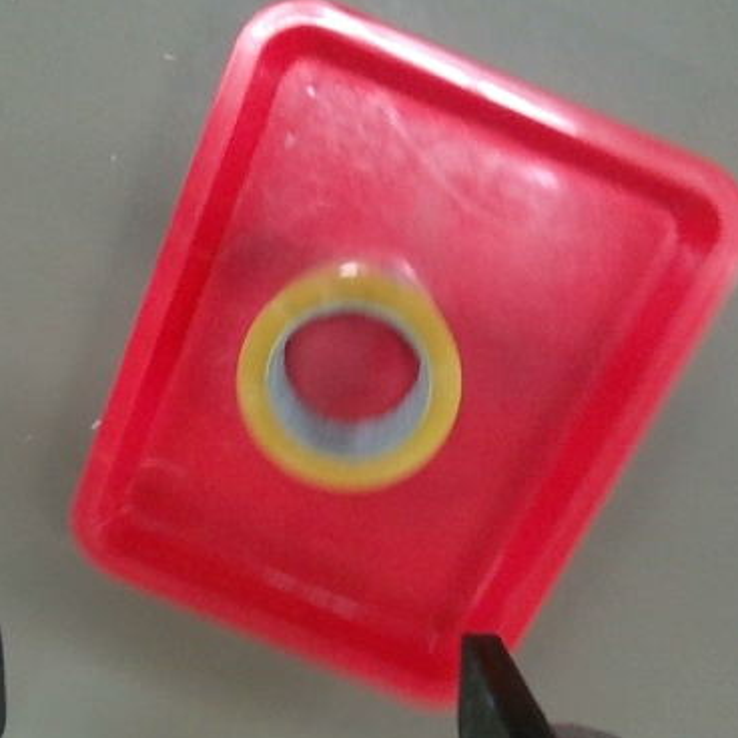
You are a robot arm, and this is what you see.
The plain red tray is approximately 0.266m in width.
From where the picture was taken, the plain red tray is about 0.404m away.
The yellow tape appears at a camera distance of 0.437m.
